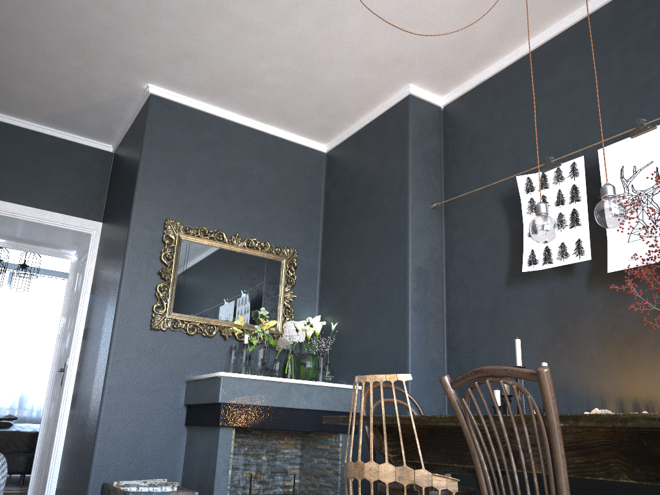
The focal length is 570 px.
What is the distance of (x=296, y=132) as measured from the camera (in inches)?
184

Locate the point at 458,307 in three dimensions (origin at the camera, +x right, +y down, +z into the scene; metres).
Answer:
(0.81, 0.32, 3.60)

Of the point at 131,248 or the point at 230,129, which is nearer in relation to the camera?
the point at 131,248

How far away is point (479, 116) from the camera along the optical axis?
12.4 feet

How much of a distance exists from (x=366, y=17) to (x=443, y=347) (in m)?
2.06

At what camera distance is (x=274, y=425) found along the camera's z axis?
11.2 feet

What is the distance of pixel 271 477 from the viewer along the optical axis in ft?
12.8

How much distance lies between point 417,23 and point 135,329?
258 centimetres

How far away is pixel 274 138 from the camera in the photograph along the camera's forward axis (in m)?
4.63

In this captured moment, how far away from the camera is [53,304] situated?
867 cm

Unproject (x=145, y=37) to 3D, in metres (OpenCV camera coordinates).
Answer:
(-1.17, -1.39, 3.61)

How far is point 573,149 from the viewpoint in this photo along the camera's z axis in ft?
10.2

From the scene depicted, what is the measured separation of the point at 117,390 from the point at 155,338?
39 cm

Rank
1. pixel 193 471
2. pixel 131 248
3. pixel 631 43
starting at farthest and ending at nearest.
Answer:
1. pixel 131 248
2. pixel 193 471
3. pixel 631 43

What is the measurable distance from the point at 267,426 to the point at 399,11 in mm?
2547

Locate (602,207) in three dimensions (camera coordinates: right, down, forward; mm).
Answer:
(1004, -180, 2108)

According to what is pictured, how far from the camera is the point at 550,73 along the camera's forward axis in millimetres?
3339

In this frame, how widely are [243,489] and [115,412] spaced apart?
986 mm

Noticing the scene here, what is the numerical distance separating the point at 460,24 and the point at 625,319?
191 centimetres

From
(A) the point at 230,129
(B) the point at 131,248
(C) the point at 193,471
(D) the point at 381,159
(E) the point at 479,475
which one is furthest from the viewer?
(A) the point at 230,129

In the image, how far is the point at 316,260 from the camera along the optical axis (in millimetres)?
4573

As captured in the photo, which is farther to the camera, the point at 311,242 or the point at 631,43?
the point at 311,242

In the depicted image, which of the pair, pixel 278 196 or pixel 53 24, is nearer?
pixel 53 24
